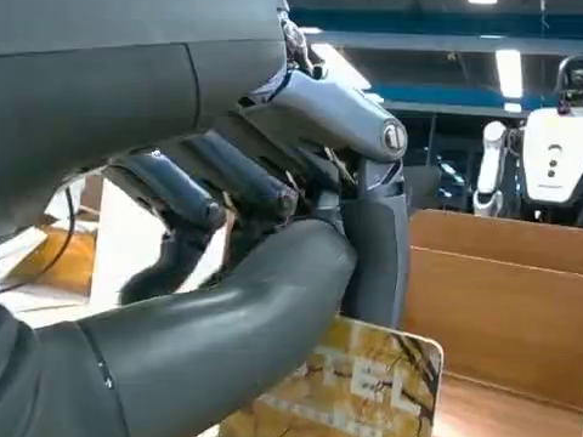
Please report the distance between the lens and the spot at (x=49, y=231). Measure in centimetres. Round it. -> Roughly 64 centimetres.
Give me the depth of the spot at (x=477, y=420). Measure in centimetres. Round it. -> 18 centimetres.
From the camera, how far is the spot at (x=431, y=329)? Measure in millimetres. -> Depth: 213 millimetres.
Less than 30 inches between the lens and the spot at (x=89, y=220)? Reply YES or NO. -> YES
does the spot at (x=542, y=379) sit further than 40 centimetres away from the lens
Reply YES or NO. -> NO
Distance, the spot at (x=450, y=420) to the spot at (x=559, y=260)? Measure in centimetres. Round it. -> That's roughly 9 centimetres.
